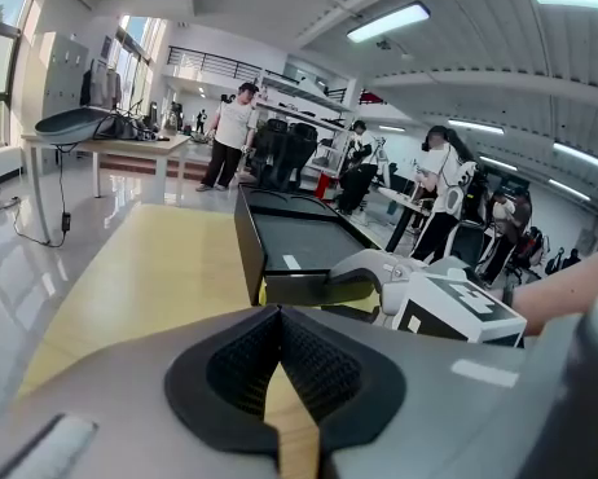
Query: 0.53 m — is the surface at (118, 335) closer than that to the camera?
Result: no
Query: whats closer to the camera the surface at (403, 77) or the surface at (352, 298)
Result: surface at (352, 298)
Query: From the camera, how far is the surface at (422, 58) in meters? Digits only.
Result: 12.70
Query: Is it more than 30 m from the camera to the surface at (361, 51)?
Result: no
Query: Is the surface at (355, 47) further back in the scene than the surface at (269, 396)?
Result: yes
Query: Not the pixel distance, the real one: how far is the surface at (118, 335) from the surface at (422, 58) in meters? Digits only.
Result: 25.51
